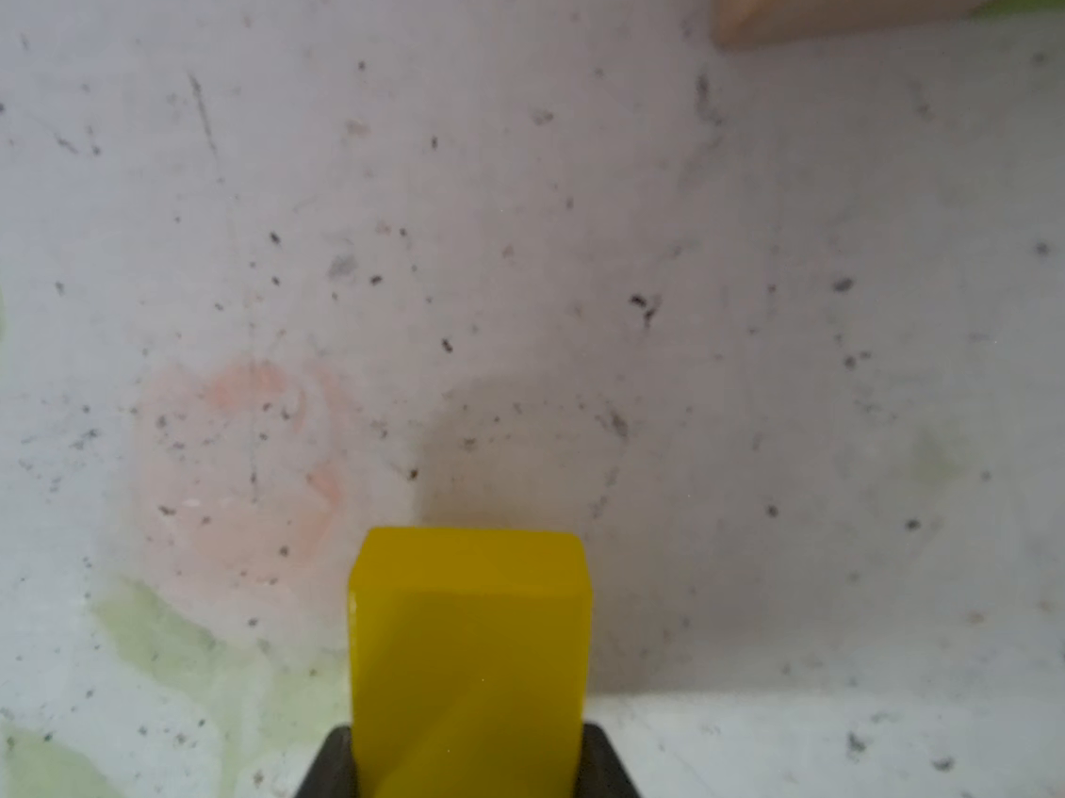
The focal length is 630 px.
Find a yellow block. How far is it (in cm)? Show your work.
Pixel: (466, 604)
Endpoints: (352, 730), (581, 730)
Size in the image = 581 − 352 = 229 px
Actual size ≈ 2.9 cm
Distance from the camera = focal length × actual size / size in the image = 630 × 2.9 / 229 = 8.0 cm
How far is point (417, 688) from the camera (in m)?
0.080
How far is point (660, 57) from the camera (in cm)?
8.2
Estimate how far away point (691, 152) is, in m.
0.085
